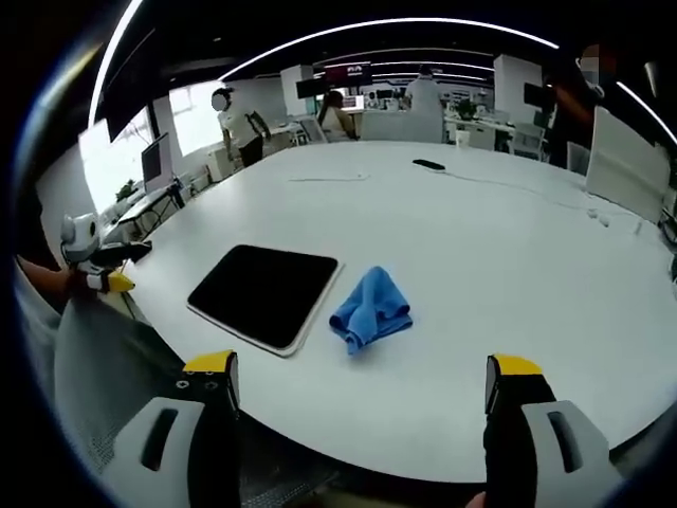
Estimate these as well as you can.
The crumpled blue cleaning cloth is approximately 0.085m in width.
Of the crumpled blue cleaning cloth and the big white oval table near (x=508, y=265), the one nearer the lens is the crumpled blue cleaning cloth.
